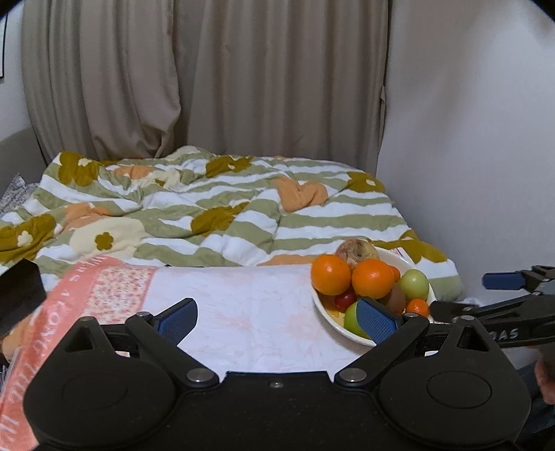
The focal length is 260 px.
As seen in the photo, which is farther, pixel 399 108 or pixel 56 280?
pixel 399 108

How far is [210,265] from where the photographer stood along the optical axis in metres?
0.631

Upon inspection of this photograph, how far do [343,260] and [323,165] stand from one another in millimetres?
1022

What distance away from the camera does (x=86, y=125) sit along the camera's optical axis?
1.070m

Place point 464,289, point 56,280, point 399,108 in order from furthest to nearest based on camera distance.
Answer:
1. point 399,108
2. point 464,289
3. point 56,280

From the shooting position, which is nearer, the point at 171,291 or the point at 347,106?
the point at 171,291

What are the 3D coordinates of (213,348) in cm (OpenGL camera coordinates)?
(-8.3, -13.7, -30.8)

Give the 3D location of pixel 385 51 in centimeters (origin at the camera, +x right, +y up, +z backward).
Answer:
(57.3, 100.7, -101.4)

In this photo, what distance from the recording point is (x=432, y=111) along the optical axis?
2.719 ft

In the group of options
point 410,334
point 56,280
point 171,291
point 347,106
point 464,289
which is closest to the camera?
point 410,334

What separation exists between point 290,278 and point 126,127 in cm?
128.1

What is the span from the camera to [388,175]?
1.260m

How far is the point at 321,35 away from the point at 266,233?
1.080m

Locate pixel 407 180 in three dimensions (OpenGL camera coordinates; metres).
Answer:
(0.609, 0.286, -1.091)

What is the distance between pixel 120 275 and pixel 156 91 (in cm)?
107.7

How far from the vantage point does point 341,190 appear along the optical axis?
104.5cm

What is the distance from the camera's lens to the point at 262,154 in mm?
1448

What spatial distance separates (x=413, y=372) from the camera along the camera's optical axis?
0.058 metres

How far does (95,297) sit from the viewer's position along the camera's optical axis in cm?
34.4

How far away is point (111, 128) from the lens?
1108mm

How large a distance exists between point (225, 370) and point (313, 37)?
4.663ft

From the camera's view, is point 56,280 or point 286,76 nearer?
point 56,280

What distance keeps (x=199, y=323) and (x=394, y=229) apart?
725mm
